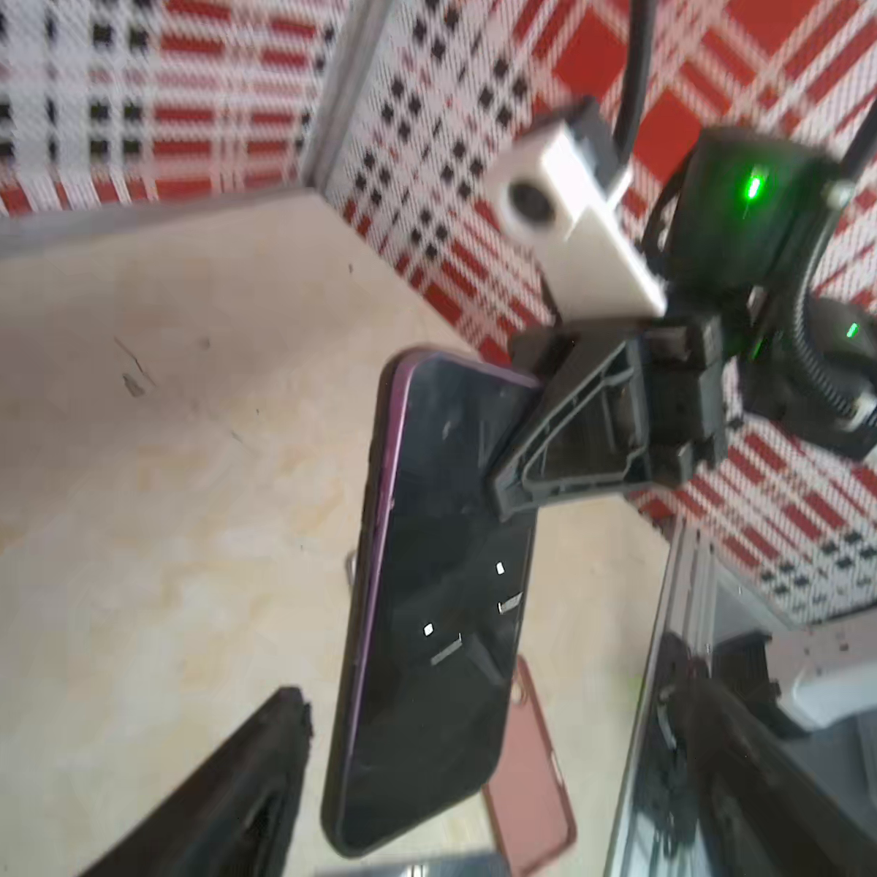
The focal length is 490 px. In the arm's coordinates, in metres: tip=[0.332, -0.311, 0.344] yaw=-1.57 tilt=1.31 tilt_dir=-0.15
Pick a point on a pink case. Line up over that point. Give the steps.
Pink case: pixel (527, 766)
Spot straight below the gripper: (351, 817)
Offset right in the picture ≈ 0.211 m
Offset up in the picture ≈ 0.089 m
Picture right, in the arm's axes = (cos(yaw), sin(yaw)) = (cos(-1.57), sin(-1.57)) = (0.001, -1.000)
Picture up, in the arm's axes = (-sin(yaw), cos(yaw)) = (1.000, 0.001)
Move = offset right × picture right + offset up × picture up = 0.211 × (0.001, -1.000) + 0.089 × (1.000, 0.001) = (0.089, -0.211) m
Goal = tip + move = (0.332, -0.311) + (0.089, -0.211) = (0.421, -0.522) m
Length of the move = √(0.089² + (-0.211)²) = 0.229 m
Already lined up (within 0.02 m)? 0.229 ≥ 0.02, so no
